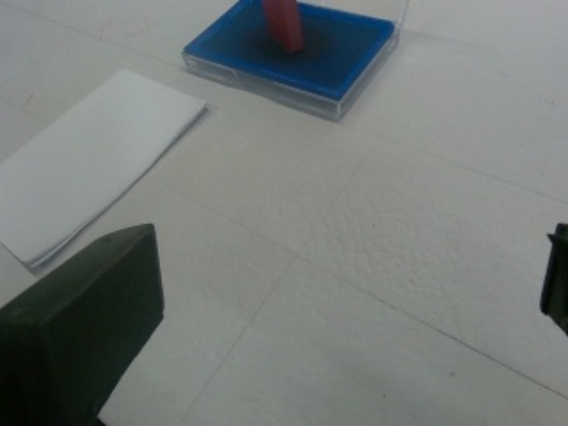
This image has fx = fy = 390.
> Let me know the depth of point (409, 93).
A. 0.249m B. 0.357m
A. 0.249m
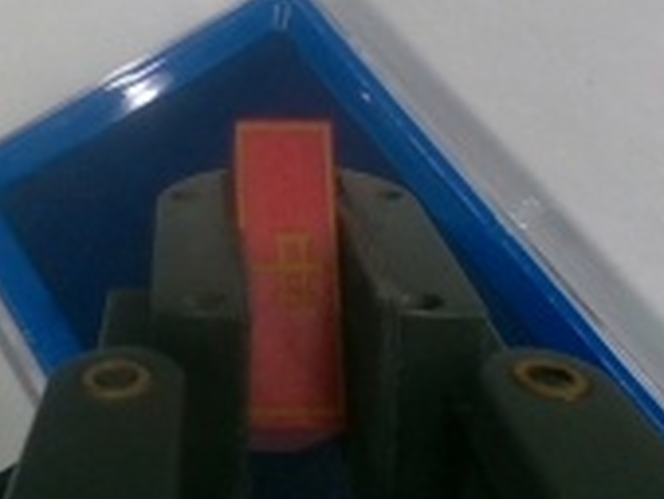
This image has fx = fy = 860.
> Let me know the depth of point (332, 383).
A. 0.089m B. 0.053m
A. 0.089m
